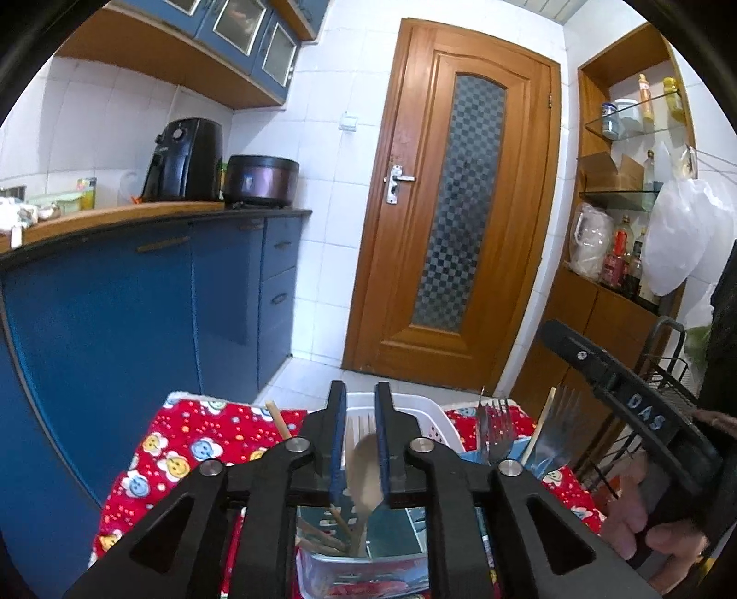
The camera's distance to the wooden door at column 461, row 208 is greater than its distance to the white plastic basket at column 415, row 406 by 84.6 centimetres.
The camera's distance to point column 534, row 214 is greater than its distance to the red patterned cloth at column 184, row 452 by 85.3 centimetres.
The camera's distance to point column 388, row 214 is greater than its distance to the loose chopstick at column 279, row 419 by 107.3 centimetres.
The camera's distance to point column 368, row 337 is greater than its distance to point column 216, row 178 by 64.5 centimetres.
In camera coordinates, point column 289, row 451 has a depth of 7.3 centimetres.
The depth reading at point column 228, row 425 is 31.3 centimetres.
